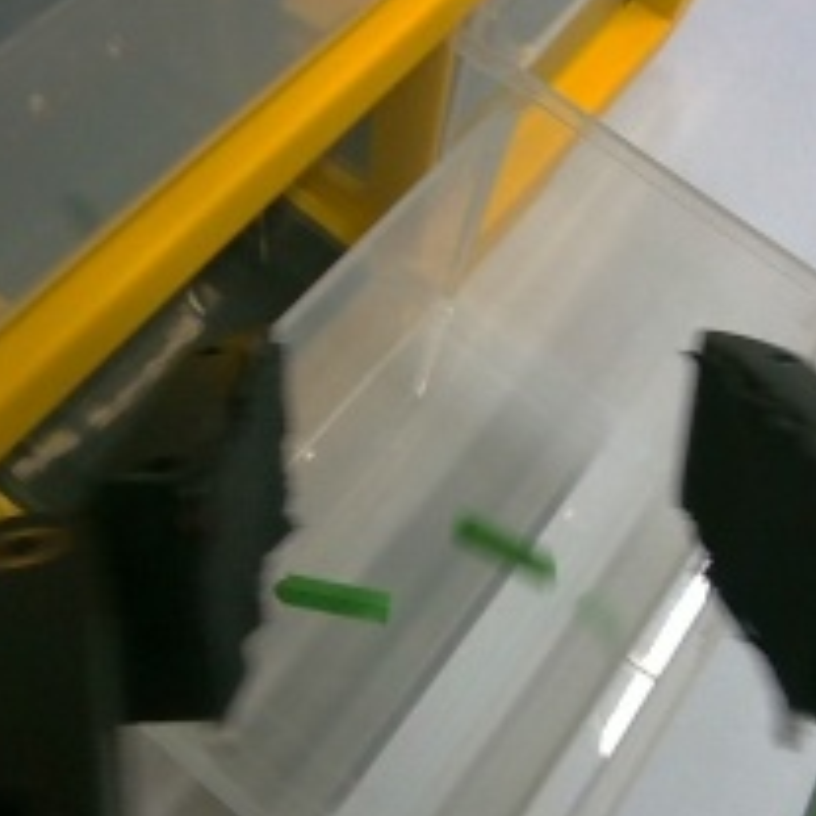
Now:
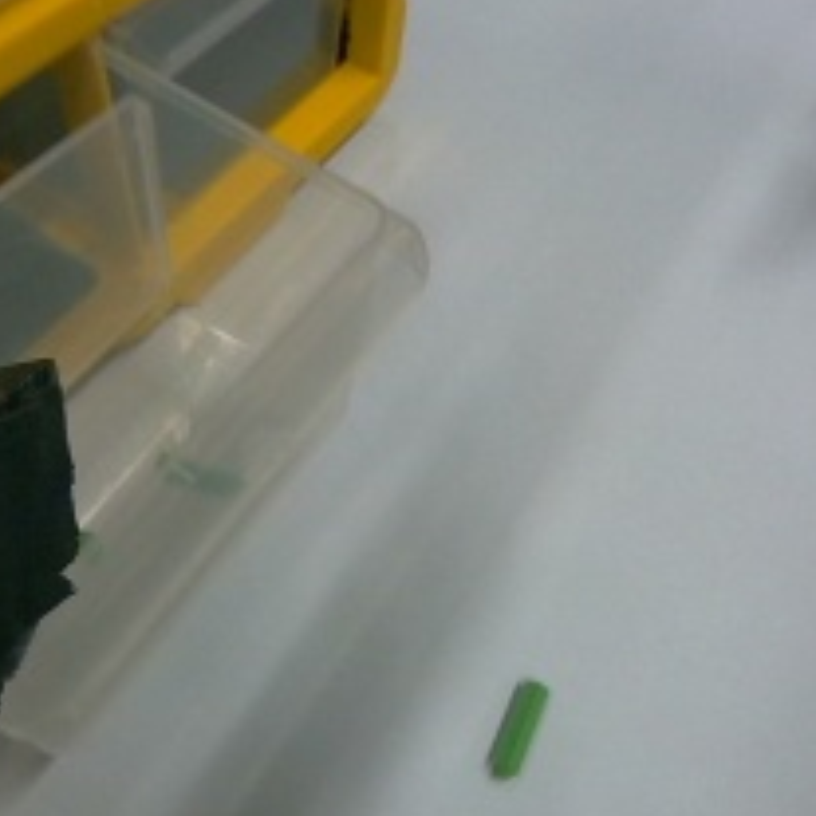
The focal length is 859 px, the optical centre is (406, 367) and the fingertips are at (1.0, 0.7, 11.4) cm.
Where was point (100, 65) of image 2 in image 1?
[452, 50]
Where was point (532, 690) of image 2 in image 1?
out of view
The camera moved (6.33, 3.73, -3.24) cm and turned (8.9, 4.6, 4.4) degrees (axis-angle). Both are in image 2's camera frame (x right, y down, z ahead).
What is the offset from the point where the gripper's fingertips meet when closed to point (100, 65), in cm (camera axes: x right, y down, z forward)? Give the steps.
Match in image 1: (452, 50)
Lens distortion: small
Corrected for the turn = (452, 50) rotated by (-8.9, -4.6, -4.4) degrees = (364, 195)
Parallax in x = 364 − 100 = 264 px
Pixels from centre = 364 − 406 = -42 px
Depth = (focal length × move right − pixels from centre × move ahead) / parallax = (859 × 6.33 − (-42) × (-3.24)) / 264 = (5437.47 − 136.08) / 264 = 5301.39 / 264 = 20.1 cm
Right of the camera = (x − centre x) × depth / focal length = (100 − 406) × 20.1 / 859 = -7.2 cm
Down from the camera = (y − centre y) × depth / focal length = (65 − 367) × 20.1 / 859 = -7.1 cm
Offset = (right, down, depth) − fingertips = (-7.2, -7.1, 20.1) − (1.0, 0.7, 11.4) = (-8.2, -7.8, 8.7) cm
Between the fingers? no
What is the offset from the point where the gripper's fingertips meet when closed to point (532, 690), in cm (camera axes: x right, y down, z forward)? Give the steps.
Match in image 1: out of view, so can't triangulate
Estimated depth ≈ 22.5 cm
Right of the camera = (x − centre x) × depth / focal length = (532 − 406) × 22.5 / 859 = 3.3 cm
Down from the camera = (y − centre y) × depth / focal length = (690 − 367) × 22.5 / 859 = 8.5 cm
Offset = (right, down, depth) − fingertips = (3.3, 8.5, 22.5) − (1.0, 0.7, 11.4) = (2.3, 7.8, 11.1) cm
Between the fingers? no
